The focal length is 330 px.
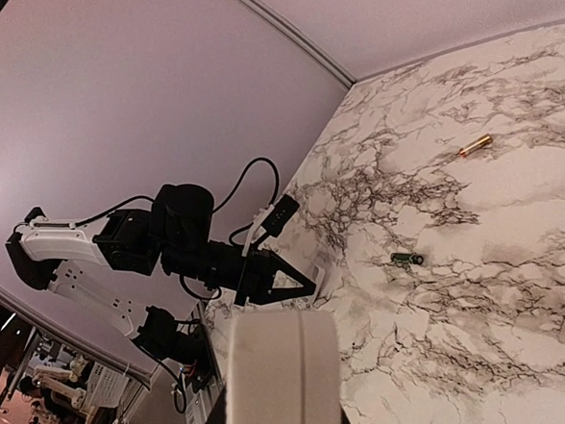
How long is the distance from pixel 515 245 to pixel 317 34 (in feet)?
2.405

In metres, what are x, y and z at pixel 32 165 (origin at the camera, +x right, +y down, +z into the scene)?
(-0.610, -0.114, 0.643)

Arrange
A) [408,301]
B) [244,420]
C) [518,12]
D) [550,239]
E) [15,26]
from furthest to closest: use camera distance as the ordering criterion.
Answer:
[15,26], [518,12], [408,301], [550,239], [244,420]

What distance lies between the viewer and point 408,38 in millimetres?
591

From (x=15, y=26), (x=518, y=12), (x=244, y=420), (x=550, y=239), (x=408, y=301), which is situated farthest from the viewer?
(x=15, y=26)

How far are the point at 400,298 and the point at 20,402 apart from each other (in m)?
4.084

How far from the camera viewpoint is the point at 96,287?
1.743 feet

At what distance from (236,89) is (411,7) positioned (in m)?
0.467

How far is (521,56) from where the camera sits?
33.8cm

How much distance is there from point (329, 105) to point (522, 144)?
0.651m

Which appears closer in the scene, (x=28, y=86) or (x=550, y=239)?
(x=550, y=239)

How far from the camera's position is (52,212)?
674 mm

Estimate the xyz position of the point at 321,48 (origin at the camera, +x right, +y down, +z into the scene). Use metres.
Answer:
(0.109, -0.443, 0.824)

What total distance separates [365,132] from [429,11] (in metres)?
0.268

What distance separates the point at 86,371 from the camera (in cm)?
109.8

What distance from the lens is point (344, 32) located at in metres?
0.701

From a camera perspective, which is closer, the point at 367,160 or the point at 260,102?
the point at 367,160

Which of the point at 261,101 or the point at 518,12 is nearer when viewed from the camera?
the point at 518,12

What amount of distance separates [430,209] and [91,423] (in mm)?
1539

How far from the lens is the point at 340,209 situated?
53.7 centimetres

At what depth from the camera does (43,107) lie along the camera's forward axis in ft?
2.083

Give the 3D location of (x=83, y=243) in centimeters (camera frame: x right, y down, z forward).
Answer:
(-27.5, 4.4, 39.9)

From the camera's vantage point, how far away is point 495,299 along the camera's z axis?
0.771 ft
